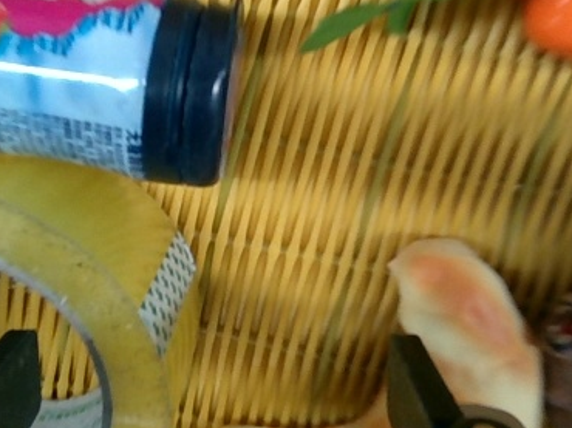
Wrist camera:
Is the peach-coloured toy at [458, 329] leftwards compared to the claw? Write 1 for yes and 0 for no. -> 0
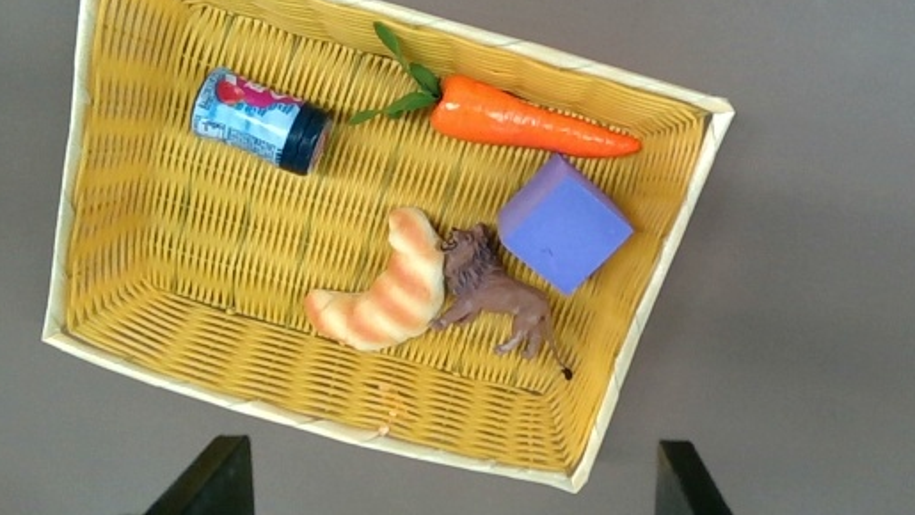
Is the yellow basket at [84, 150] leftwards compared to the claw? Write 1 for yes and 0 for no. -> 1
